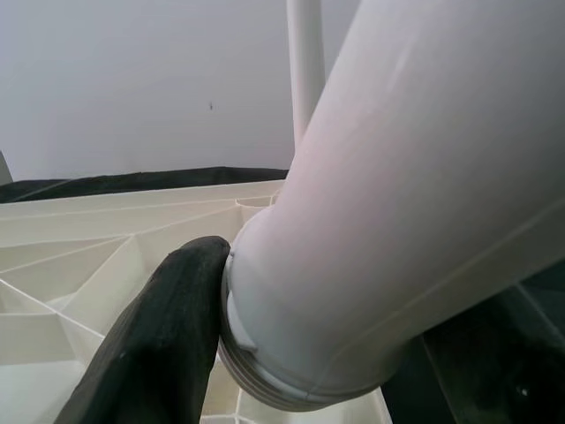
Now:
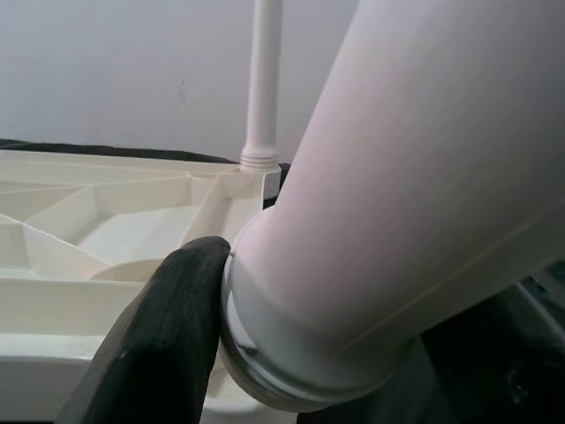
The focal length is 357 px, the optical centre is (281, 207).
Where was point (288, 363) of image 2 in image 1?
moved
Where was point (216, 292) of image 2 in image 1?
on the gripper
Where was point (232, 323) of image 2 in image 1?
moved
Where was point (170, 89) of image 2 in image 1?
[202, 104]
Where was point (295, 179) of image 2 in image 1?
moved
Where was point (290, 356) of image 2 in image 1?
moved
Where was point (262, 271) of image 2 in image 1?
moved
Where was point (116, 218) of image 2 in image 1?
hidden
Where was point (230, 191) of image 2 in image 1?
hidden
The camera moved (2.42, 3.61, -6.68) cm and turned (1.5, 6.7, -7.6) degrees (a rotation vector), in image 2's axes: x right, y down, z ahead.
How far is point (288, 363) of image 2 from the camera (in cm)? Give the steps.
Same point in image 1: it moved, so can't triangulate
Estimated depth ≈ 6.6 cm
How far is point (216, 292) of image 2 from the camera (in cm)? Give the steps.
Same point in image 1: it moves with the camera, so can't triangulate
Estimated depth ≈ 7.5 cm
